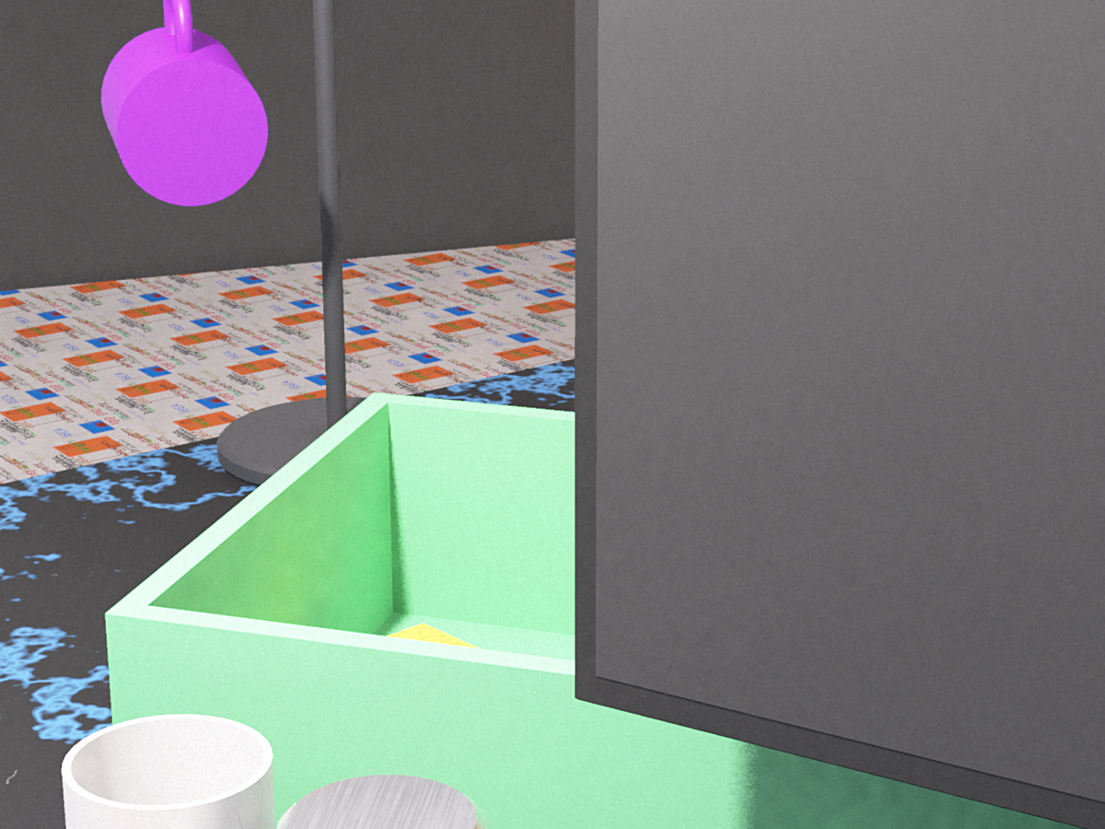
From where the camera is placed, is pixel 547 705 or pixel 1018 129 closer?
pixel 1018 129

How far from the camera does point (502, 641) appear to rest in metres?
1.251

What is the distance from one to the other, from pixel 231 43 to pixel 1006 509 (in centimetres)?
345.7

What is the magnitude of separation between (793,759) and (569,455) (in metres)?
0.337

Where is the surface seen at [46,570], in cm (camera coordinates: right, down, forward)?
(-28.0, 8.6, 135.0)

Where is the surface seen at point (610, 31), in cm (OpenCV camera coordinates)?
(1.9, -12.4, 79.1)

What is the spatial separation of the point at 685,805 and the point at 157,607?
0.233 metres

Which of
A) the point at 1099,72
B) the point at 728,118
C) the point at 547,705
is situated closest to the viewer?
the point at 1099,72

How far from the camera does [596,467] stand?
2.764 feet

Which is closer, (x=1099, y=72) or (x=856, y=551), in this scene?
(x=1099, y=72)

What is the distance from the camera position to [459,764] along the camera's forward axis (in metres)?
0.964

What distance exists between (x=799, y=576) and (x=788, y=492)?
2.9 cm

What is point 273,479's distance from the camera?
1141 millimetres

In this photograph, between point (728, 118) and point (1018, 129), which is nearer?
point (1018, 129)

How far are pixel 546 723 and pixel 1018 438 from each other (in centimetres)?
26.5

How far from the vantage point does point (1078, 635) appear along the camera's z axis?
765 mm

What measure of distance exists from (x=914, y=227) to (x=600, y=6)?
127 millimetres

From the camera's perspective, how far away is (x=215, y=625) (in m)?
0.981

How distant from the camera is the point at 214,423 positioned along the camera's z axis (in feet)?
11.294

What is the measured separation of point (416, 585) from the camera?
1277 millimetres

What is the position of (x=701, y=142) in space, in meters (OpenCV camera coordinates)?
(0.048, -0.088, 0.785)

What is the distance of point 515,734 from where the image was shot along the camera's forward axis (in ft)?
3.124

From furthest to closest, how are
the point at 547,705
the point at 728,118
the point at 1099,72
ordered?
the point at 547,705
the point at 728,118
the point at 1099,72
